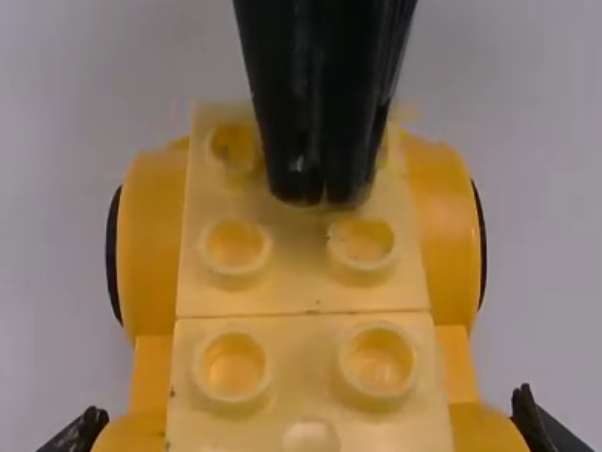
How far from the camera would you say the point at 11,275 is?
That's 12.1 cm.
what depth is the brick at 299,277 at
Approximately 7.7 cm.
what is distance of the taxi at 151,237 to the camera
9.1 cm from the camera.
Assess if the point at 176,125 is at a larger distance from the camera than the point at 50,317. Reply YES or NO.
YES
